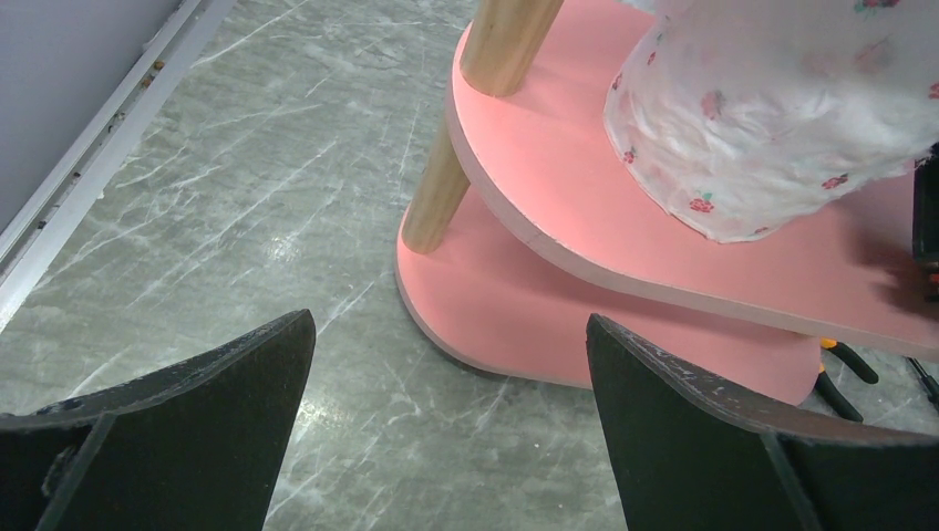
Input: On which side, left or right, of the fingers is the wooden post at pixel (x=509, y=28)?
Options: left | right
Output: right
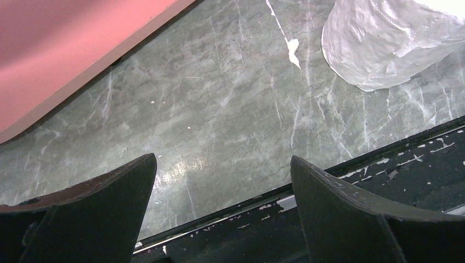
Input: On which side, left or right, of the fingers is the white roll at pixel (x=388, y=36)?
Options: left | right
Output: right
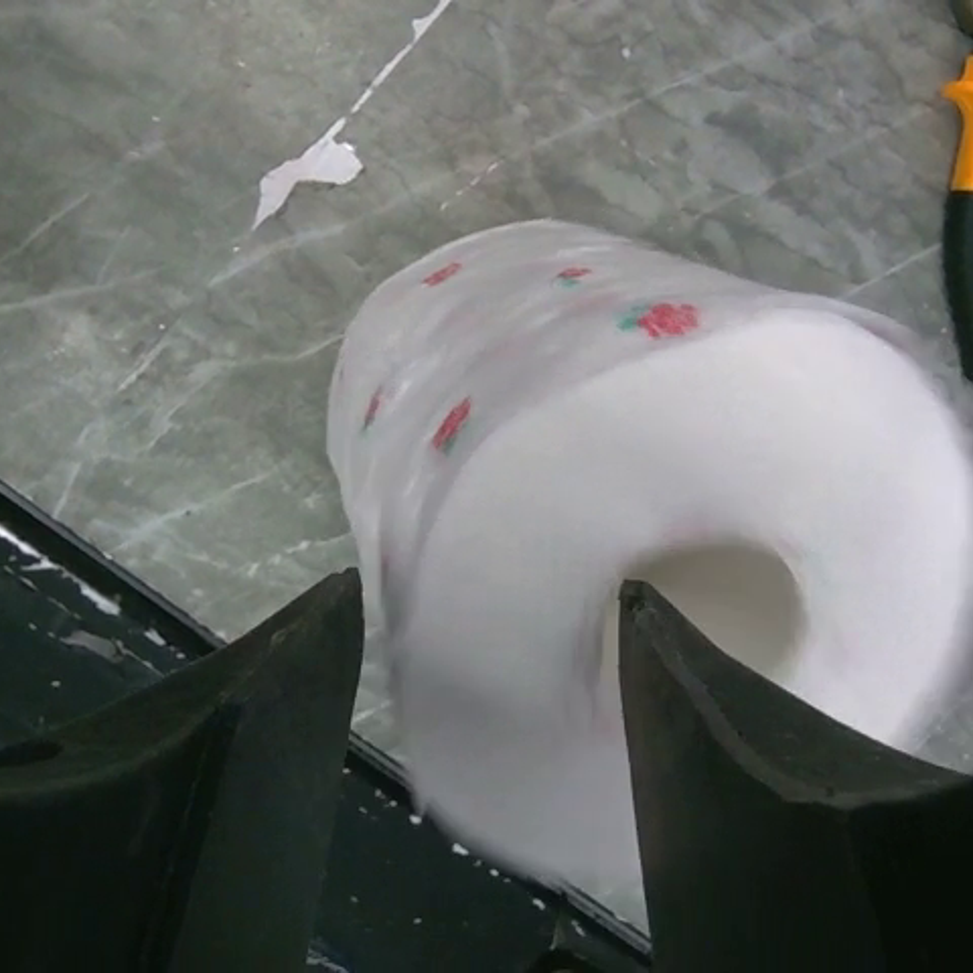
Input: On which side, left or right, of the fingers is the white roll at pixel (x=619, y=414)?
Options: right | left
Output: right
